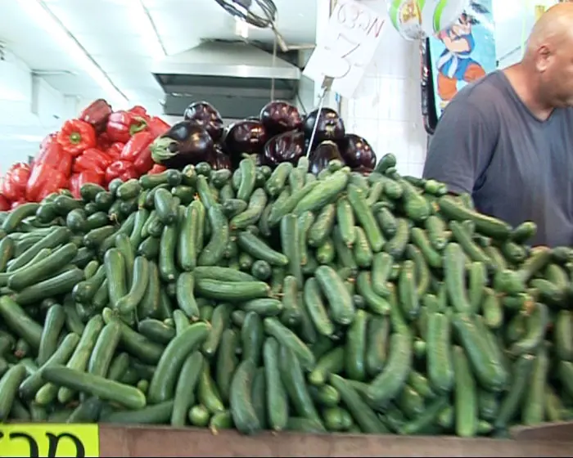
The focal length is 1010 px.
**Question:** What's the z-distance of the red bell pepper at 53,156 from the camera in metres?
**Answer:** 2.36 m.

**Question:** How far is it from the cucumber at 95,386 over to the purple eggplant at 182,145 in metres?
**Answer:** 0.84 m.

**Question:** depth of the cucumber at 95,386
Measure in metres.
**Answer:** 1.40 m.

